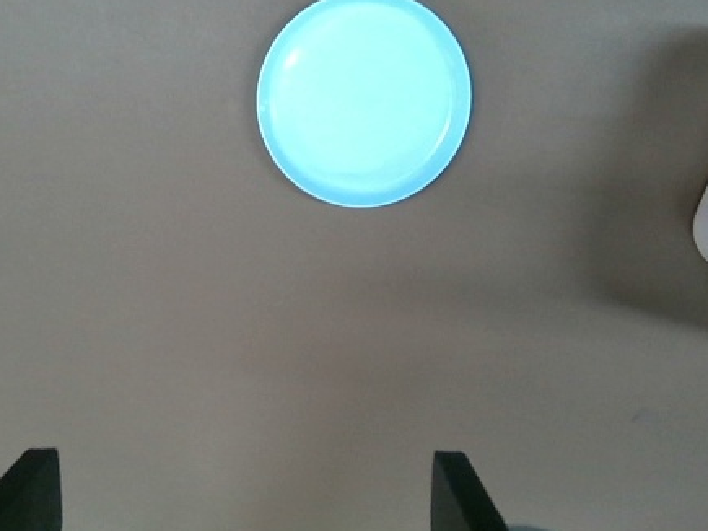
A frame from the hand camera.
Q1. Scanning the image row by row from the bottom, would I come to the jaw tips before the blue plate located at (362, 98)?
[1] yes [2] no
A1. [1] yes

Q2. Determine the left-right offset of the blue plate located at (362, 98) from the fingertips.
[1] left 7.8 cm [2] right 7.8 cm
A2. [2] right 7.8 cm

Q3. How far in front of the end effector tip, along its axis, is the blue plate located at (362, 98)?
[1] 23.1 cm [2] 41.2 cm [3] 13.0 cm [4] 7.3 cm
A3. [2] 41.2 cm

